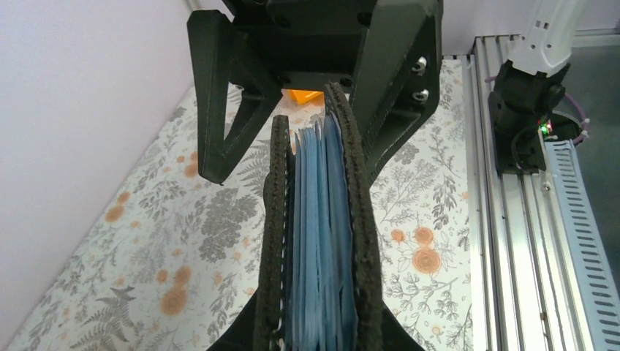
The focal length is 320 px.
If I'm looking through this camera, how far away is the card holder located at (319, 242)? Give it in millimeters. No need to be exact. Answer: 56mm
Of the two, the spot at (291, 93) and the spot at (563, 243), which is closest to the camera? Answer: the spot at (563, 243)
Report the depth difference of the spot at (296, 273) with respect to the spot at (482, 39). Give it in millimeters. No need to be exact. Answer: -701mm
